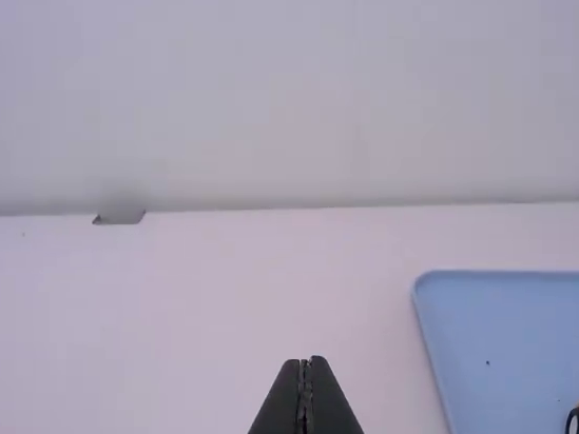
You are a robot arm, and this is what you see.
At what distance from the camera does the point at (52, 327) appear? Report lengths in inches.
Looks like 15.4 in.
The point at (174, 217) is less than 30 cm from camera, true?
no
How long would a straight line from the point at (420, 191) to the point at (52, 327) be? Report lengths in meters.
Around 0.484 m.
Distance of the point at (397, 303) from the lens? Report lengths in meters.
Estimated at 0.401 m.
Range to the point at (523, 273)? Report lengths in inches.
16.7 in or so.
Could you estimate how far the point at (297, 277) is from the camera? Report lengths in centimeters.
44.4 cm.
